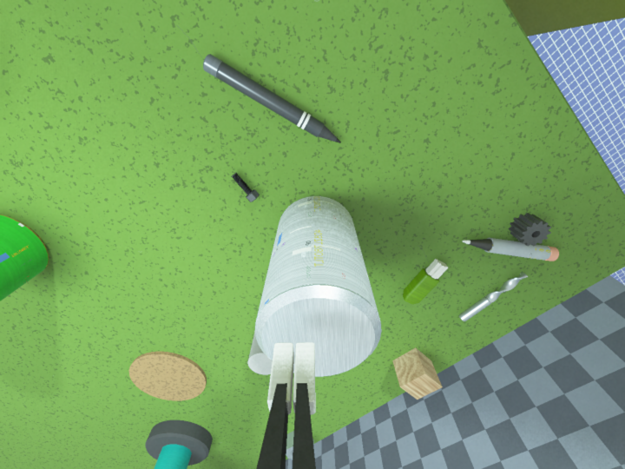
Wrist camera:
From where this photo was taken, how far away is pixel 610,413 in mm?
398
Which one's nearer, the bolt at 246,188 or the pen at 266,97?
pen
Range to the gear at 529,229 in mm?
231
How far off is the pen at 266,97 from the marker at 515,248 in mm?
239
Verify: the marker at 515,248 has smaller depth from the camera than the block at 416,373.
yes
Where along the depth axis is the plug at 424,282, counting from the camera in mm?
264
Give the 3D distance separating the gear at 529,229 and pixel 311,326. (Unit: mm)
207
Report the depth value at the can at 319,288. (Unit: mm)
131
